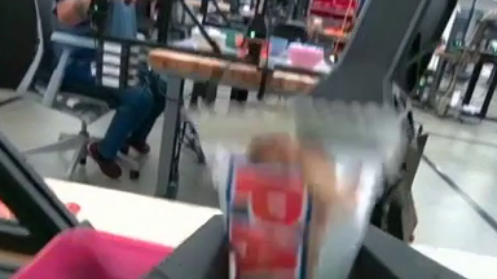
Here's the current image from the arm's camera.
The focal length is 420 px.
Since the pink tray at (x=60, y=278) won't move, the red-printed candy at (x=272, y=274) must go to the left in the image to meet it.
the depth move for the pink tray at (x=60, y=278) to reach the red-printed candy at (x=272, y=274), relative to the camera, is closer
